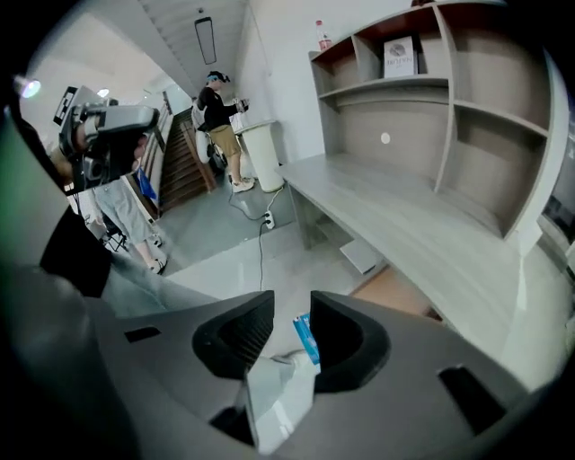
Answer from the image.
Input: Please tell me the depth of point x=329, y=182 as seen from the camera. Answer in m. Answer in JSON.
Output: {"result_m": 0.47}
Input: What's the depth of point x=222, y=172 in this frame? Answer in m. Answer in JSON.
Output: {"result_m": 3.22}
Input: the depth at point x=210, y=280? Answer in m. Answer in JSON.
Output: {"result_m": 1.11}
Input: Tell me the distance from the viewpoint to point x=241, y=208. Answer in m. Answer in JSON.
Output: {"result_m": 1.45}
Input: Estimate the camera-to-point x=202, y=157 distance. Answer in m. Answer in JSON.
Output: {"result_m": 1.69}
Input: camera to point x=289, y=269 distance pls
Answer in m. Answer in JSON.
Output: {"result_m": 1.07}
